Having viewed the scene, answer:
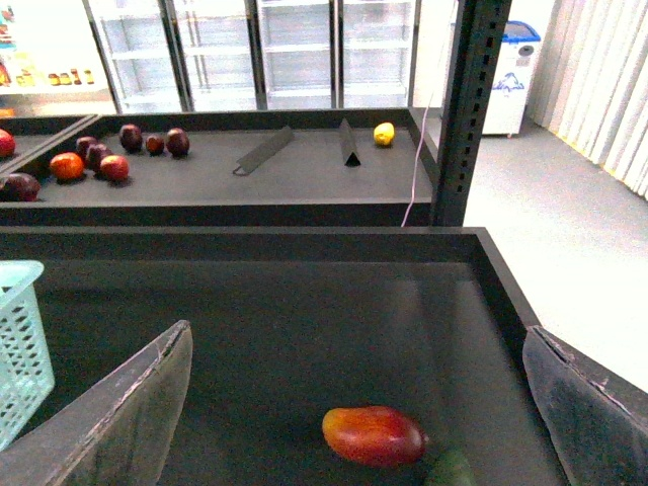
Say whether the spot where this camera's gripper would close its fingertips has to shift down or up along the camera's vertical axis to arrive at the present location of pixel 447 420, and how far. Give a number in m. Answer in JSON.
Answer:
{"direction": "down", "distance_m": 0.199}

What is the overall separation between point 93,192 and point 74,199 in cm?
5.3

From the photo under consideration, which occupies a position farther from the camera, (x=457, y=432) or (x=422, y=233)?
(x=422, y=233)

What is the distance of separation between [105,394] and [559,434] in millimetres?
93

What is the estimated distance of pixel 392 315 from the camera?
0.694m

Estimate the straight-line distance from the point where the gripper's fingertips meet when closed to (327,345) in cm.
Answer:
55.4

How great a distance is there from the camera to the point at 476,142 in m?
0.719

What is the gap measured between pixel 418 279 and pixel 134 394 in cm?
73.1

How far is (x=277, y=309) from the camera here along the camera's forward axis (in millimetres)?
713

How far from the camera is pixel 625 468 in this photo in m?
0.070

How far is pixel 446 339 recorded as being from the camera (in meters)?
0.643

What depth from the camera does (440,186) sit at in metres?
0.792

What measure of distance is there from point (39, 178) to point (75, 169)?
11.0cm

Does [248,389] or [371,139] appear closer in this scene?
[248,389]

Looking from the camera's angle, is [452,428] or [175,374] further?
[452,428]

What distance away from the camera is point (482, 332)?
653 millimetres

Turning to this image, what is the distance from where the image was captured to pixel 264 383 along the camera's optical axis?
0.575m

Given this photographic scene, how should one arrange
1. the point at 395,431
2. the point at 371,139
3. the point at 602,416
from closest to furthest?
1. the point at 602,416
2. the point at 395,431
3. the point at 371,139

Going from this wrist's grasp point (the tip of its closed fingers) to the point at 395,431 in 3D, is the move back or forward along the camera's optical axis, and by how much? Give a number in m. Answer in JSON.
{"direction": "forward", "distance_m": 0.362}

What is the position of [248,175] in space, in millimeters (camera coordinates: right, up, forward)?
(-223, 213, 1190)

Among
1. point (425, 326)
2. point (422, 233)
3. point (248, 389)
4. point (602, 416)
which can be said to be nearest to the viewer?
point (602, 416)

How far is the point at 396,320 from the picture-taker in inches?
26.84

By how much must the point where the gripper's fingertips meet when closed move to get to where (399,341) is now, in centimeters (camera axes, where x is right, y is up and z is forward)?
(11.2, -12.7, 54.1)

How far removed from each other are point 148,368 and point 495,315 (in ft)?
2.242

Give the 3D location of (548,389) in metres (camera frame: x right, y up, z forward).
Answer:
(0.050, -0.032, 0.090)

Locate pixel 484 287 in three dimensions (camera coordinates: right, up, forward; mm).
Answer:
(291, -71, 730)

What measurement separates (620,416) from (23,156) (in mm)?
1522
